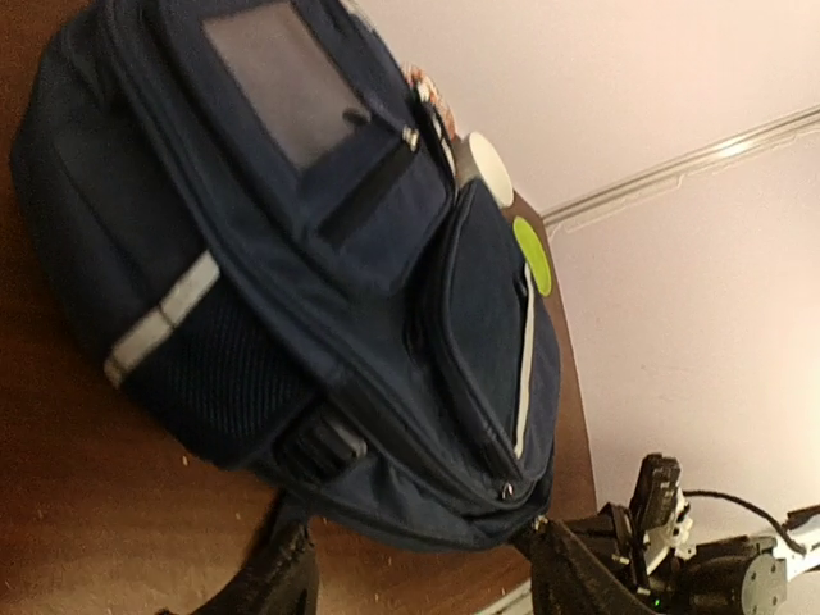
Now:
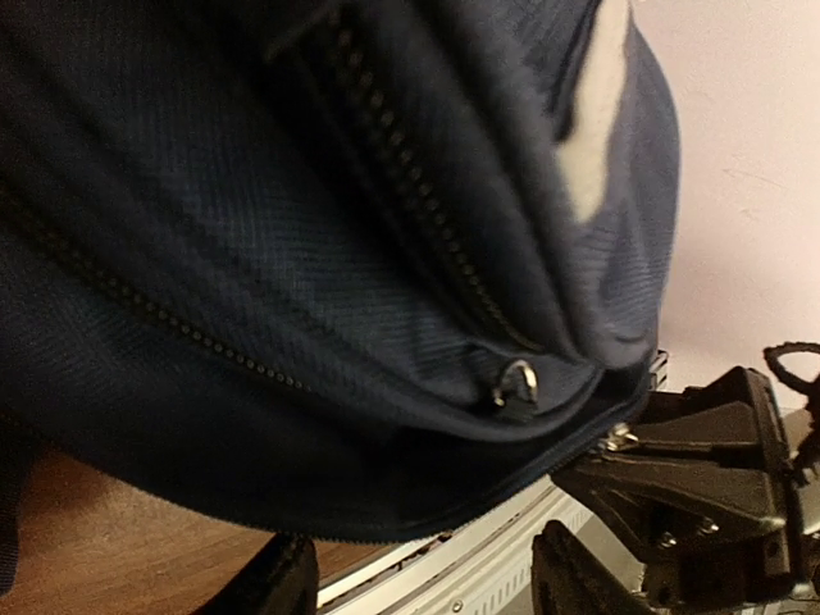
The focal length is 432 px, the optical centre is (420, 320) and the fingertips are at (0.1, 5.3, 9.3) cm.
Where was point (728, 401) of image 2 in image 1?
[601, 515]
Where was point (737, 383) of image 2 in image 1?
[607, 509]
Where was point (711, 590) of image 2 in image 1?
out of view
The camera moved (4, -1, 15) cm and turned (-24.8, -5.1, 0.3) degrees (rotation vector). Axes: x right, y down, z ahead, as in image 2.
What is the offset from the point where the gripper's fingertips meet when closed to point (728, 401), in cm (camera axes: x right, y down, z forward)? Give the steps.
Match in image 1: (601, 515)
Lens distortion: too large to triangulate
Depth by eye ≈ 14.8 cm
Right of the camera ≈ 13.0 cm
Down from the camera ≈ 3.4 cm
From the fingertips = (right, down, depth) − fingertips = (13.0, 3.4, 14.8) − (0.1, 5.3, 9.3) = (12.9, -1.9, 5.5) cm
Between the fingers? no
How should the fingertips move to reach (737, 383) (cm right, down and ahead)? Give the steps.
Match in image 1: (607, 509)
Lens distortion: too large to triangulate
Depth by eye ≈ 14.8 cm
Right of the camera ≈ 13.4 cm
Down from the camera ≈ 2.7 cm
From the fingertips = (right, down, depth) − fingertips = (13.4, 2.7, 14.8) − (0.1, 5.3, 9.3) = (13.3, -2.6, 5.5) cm
Between the fingers? no
